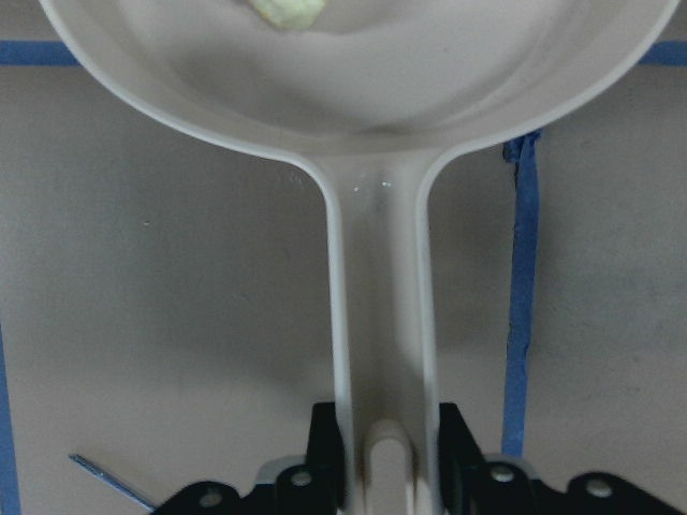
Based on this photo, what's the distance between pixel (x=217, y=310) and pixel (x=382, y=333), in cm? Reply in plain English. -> Pixel (x=382, y=333) lies at a distance from pixel (x=217, y=310) of about 9.6 cm.
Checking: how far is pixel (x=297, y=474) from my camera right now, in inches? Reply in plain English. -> Pixel (x=297, y=474) lies at roughly 4.5 in from the camera.
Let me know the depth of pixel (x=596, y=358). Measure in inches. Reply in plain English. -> The camera is separated from pixel (x=596, y=358) by 8.8 in.
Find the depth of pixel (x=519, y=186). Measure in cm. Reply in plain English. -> The camera sees pixel (x=519, y=186) at a depth of 21.3 cm.
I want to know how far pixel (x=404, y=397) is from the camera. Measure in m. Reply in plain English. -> Pixel (x=404, y=397) is at a depth of 0.150 m.
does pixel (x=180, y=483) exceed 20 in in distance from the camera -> No.
